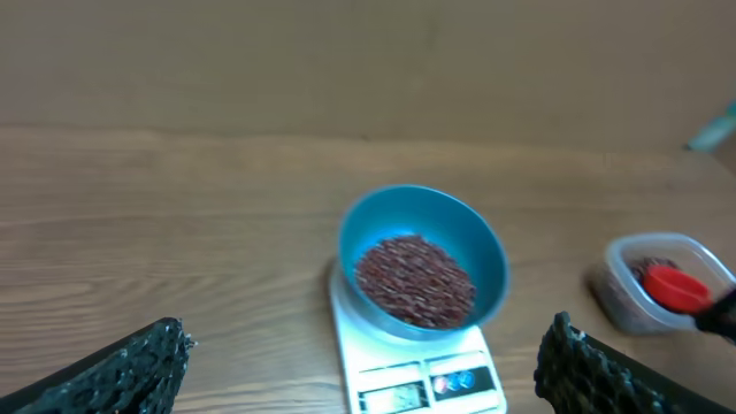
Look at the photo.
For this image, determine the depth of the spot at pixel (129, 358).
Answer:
7.4 centimeters
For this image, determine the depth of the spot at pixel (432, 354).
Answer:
37.8 centimeters
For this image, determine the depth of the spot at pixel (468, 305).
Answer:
38.7 centimeters
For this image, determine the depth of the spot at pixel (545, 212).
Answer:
59.2 centimeters
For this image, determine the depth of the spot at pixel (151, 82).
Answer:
49.1 centimeters
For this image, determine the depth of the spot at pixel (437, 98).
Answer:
58.9 centimeters
